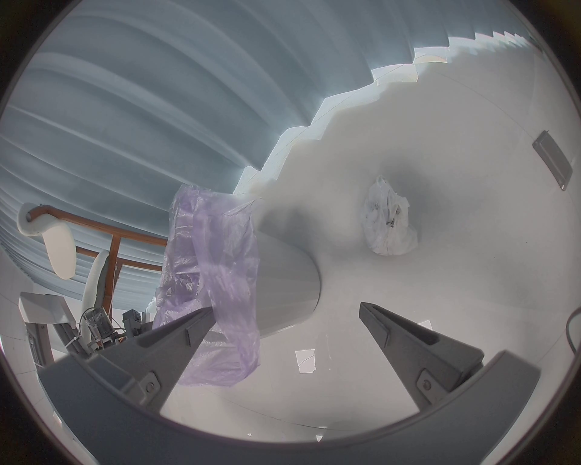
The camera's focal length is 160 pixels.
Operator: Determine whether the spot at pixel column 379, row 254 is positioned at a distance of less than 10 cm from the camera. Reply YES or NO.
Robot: NO
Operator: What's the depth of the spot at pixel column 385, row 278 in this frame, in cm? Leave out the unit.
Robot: 23.0
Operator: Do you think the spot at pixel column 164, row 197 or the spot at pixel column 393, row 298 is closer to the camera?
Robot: spot at pixel column 393, row 298
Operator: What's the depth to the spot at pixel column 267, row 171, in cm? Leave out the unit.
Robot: 55.0
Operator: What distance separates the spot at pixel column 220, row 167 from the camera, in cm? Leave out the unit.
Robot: 53.0
